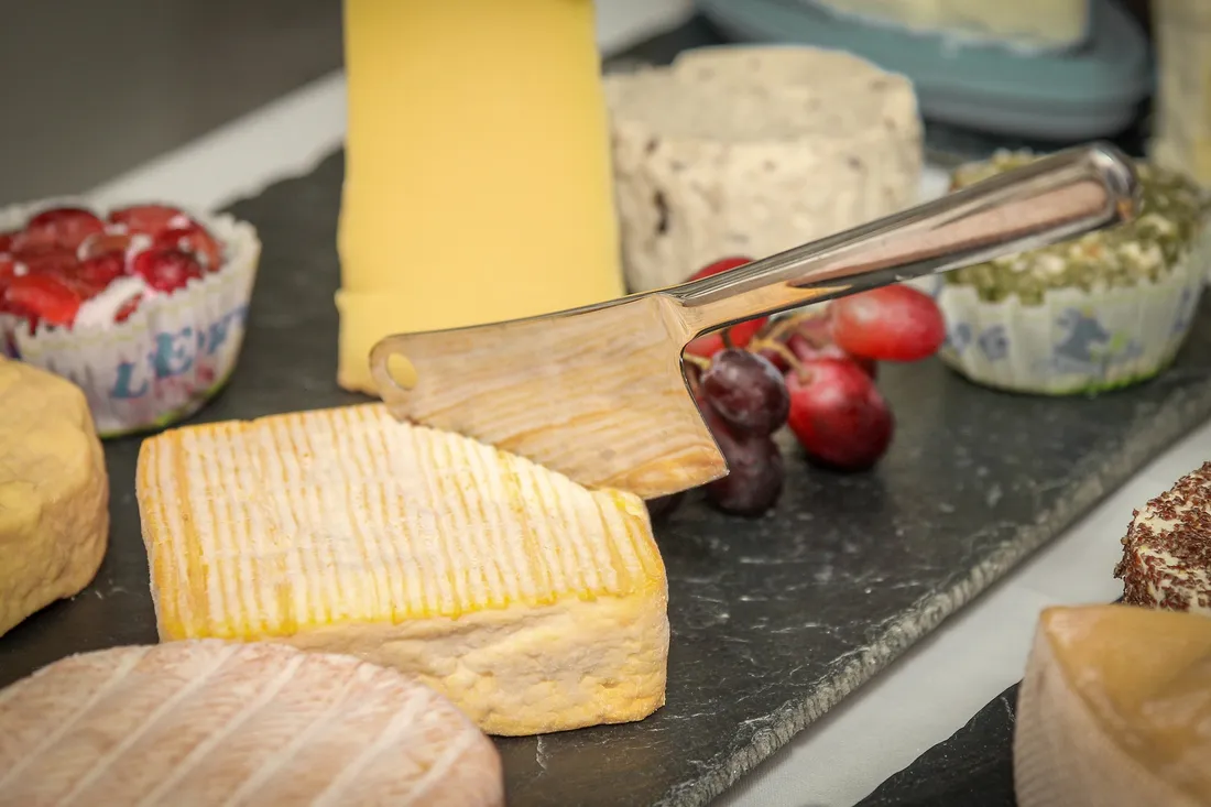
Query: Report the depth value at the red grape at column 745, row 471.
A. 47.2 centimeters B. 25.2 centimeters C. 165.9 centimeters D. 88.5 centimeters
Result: A
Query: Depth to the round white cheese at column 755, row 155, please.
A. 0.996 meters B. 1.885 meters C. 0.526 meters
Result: C
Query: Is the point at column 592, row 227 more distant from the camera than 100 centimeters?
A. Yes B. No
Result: B
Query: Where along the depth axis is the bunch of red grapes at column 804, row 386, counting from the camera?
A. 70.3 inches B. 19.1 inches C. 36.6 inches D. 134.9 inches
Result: B
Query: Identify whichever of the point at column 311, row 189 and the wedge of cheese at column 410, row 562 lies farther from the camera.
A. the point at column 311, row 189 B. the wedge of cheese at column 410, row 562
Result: A
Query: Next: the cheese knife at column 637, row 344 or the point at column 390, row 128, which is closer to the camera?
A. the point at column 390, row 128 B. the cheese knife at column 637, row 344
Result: B
